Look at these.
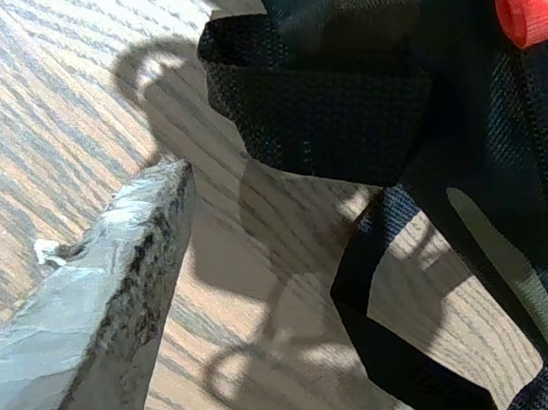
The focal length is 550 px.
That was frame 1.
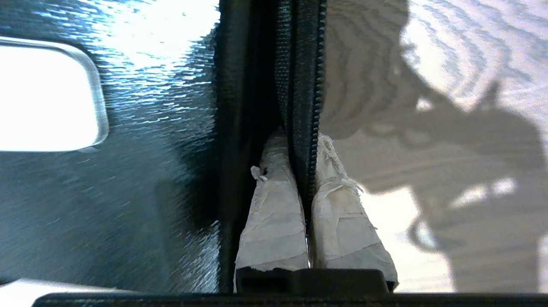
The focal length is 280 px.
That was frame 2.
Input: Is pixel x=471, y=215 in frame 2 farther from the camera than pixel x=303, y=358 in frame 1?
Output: Nope
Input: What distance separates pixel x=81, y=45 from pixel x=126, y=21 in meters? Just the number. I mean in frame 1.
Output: 0.022
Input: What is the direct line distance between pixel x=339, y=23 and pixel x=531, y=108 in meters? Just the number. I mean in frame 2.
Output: 0.180
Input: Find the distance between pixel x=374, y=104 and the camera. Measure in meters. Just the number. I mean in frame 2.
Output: 0.232
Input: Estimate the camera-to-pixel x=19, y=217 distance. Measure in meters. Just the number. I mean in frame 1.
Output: 0.286
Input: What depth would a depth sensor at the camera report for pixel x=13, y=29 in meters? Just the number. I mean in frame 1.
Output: 0.240
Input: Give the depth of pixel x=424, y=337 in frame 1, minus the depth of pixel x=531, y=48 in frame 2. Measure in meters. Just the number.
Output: 0.132
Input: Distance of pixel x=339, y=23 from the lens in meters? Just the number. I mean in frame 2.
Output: 0.204
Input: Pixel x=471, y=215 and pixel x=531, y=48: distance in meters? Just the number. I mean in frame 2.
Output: 0.164
